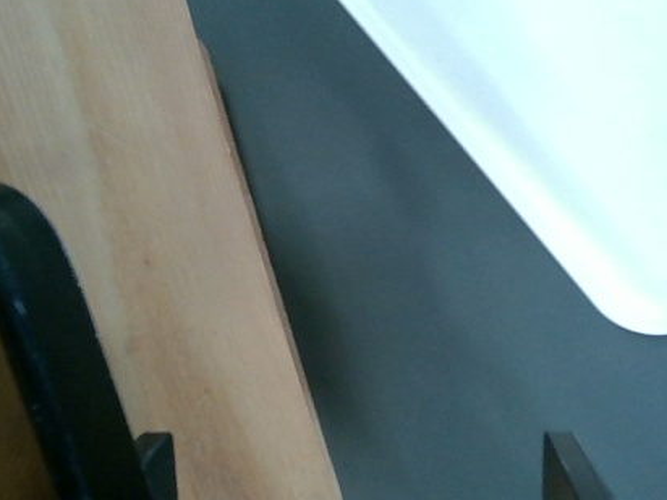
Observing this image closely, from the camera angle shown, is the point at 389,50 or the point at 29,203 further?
the point at 389,50

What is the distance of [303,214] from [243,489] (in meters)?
0.217

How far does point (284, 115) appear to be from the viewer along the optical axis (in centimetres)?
38.3

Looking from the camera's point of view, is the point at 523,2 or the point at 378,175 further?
the point at 378,175

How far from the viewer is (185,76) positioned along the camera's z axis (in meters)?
0.218

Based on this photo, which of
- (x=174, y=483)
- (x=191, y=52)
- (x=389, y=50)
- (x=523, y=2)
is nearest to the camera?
(x=174, y=483)

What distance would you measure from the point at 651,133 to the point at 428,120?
0.116 metres

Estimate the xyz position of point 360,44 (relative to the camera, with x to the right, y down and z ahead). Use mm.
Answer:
(15, -116, 347)

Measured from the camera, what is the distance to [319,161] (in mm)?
379

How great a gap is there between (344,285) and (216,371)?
0.650 ft

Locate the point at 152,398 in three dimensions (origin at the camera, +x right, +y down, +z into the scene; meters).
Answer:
(-0.049, 0.041, 0.177)

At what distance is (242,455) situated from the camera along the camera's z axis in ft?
0.671

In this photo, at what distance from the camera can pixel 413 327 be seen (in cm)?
38.0

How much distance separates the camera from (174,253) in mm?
196

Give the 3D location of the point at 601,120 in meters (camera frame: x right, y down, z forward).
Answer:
(0.133, -0.064, 0.296)

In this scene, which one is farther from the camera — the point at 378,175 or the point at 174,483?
the point at 378,175

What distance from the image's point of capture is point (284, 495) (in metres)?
0.220

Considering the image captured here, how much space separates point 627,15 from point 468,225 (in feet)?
0.439

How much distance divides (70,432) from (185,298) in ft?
0.310

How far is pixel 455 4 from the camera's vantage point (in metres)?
0.314

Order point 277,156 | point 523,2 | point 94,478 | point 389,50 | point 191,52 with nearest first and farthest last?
point 94,478 → point 191,52 → point 523,2 → point 389,50 → point 277,156

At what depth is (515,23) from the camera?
0.303m

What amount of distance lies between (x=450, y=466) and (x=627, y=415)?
0.383 feet
